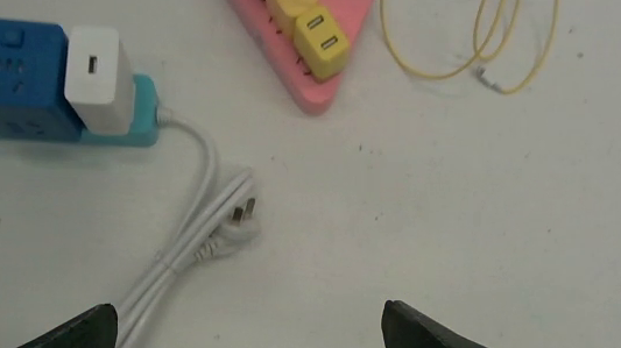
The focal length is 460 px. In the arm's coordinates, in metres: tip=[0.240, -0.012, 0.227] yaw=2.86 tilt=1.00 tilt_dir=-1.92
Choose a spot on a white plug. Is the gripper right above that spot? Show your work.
White plug: pixel (100, 90)
Spot straight below the gripper: (231, 306)
Error right in the image ≈ -0.088 m
Error up in the image ≈ 0.135 m
Image right, in the arm's axes = (cos(yaw), sin(yaw)) = (cos(2.86), sin(2.86)) = (-0.961, 0.278)
Image up, in the arm's axes = (-sin(yaw), cos(yaw)) = (-0.278, -0.961)
Move = error right * image right + error up * image up = -0.088 * (-0.961, 0.278) + 0.135 * (-0.278, -0.961) = (0.047, -0.154) m
Goal = tip + move = (0.240, -0.012) + (0.047, -0.154) = (0.287, -0.166) m
Distance to move = sqrt(0.047^2 + (-0.154)^2) = 0.161 m
Lined up (within 0.02 m)? 0.161 >= 0.02, so no
